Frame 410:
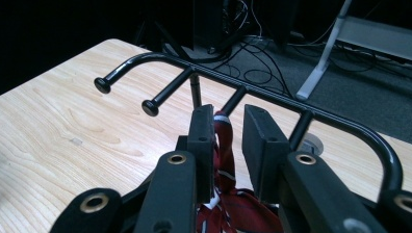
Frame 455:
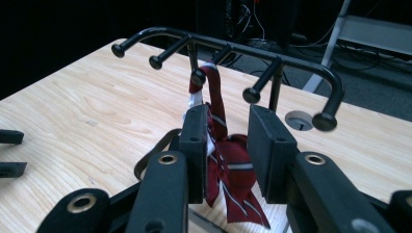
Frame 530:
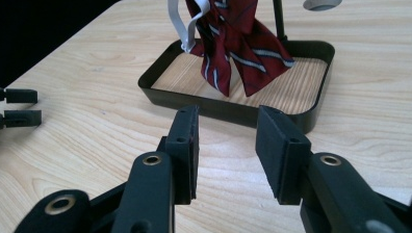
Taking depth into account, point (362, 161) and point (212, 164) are 12 centimetres apart.
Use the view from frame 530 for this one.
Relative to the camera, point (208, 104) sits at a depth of 22 centimetres.
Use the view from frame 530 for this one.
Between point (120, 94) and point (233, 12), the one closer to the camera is point (233, 12).
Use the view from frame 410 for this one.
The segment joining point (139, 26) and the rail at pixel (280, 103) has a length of 145 centimetres.
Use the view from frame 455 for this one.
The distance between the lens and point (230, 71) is 50 centimetres.
